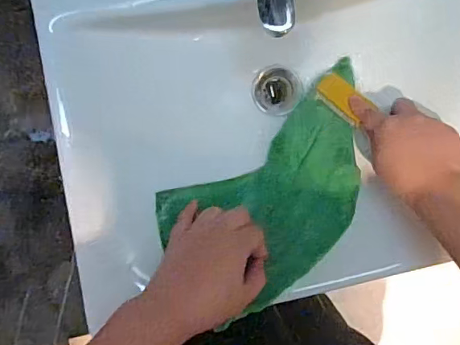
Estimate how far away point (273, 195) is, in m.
0.528
